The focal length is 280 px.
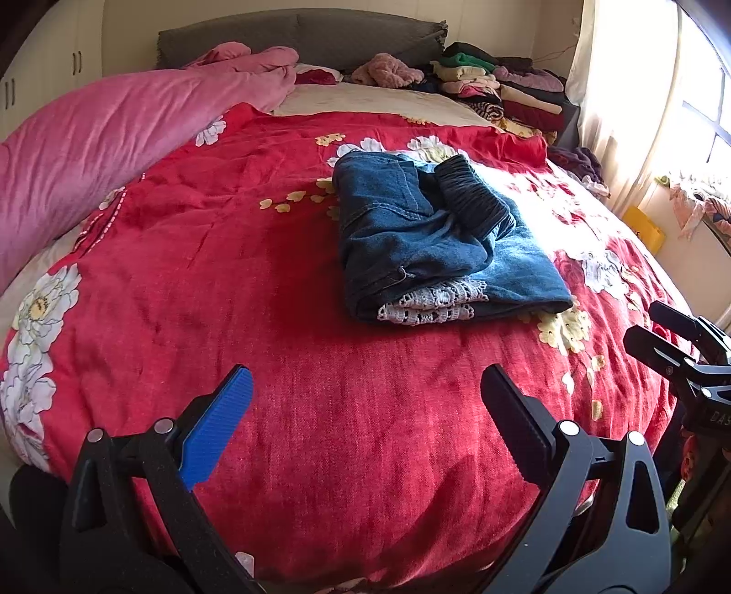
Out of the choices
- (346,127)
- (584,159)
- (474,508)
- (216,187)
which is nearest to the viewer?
(474,508)

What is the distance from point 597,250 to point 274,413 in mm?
417

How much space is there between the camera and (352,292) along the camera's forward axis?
15.9cm

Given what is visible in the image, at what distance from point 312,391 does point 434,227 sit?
0.411 feet

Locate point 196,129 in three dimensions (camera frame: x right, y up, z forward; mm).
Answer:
(-320, 308, 400)

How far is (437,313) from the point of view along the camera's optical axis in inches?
6.75

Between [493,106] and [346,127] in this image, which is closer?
[346,127]

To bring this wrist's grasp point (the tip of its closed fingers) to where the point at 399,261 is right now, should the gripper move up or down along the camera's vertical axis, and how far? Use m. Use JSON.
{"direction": "up", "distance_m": 0.051}

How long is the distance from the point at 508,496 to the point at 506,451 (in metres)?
0.032

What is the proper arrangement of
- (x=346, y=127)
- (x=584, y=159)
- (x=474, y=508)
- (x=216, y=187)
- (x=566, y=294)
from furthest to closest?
(x=584, y=159), (x=346, y=127), (x=216, y=187), (x=566, y=294), (x=474, y=508)

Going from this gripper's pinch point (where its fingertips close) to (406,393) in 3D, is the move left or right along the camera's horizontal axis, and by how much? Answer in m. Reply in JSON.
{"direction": "right", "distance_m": 0.024}

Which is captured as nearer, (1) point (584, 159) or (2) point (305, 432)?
(2) point (305, 432)

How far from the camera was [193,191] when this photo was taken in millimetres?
276

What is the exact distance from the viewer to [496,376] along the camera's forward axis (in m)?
0.096

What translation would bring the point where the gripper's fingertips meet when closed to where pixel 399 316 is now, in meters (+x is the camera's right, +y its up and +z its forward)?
(0.021, 0.020, 0.033)

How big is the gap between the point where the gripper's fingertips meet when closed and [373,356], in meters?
0.035

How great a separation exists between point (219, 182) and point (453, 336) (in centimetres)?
30.2

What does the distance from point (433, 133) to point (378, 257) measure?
0.418m

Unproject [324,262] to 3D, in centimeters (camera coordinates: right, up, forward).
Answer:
(-3.1, 2.2, 21.0)

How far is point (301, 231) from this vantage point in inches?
9.25

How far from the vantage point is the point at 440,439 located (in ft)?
0.453

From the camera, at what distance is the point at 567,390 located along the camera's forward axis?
6.22 inches

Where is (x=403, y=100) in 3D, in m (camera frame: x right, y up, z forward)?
(0.166, 0.827, 1.005)

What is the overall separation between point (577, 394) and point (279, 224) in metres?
0.288

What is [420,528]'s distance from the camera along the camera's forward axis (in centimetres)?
11.1

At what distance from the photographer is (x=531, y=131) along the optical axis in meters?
1.392

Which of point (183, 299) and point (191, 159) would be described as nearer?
point (183, 299)
